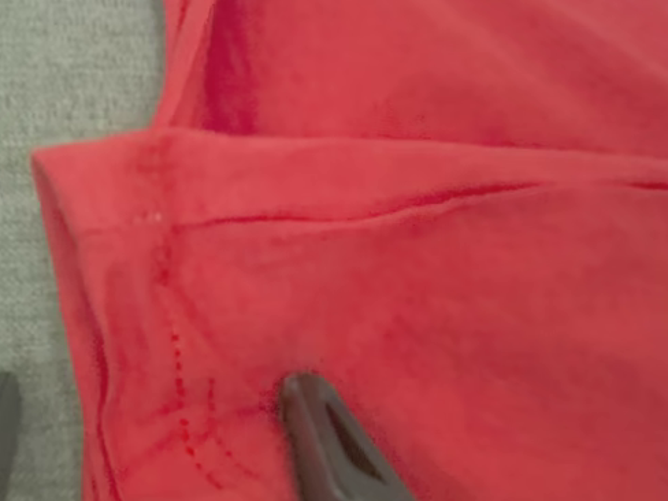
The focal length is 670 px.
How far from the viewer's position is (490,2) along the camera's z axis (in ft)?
0.544

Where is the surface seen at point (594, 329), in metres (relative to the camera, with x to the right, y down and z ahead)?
(0.043, 0.014, 0.127)

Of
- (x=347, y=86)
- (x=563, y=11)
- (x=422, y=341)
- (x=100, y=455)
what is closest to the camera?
(x=100, y=455)

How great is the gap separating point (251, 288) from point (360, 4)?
7.1cm

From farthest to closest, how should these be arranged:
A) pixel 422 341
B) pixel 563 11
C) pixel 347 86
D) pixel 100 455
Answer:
pixel 563 11, pixel 347 86, pixel 422 341, pixel 100 455

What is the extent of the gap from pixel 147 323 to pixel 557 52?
11.1cm

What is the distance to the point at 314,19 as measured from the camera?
147 mm

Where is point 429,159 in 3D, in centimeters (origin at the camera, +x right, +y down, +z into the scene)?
(1.6, -1.5, 13.0)

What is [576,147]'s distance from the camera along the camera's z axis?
152 millimetres

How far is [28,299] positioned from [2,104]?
0.041 meters

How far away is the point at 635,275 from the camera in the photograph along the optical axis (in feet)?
0.442

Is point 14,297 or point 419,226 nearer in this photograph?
point 14,297

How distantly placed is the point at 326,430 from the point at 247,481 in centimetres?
1.4

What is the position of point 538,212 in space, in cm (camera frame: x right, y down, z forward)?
(3.4, -0.6, 13.3)

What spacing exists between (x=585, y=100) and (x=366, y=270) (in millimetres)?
70

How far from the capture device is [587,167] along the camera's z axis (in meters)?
0.142

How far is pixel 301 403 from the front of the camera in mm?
98

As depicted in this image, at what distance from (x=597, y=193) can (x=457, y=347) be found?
40 millimetres

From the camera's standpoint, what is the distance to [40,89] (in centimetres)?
12.1

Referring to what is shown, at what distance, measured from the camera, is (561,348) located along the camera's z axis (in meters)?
0.124

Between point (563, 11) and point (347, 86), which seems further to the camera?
point (563, 11)

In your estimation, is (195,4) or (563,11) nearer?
(195,4)

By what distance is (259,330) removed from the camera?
10.5 cm
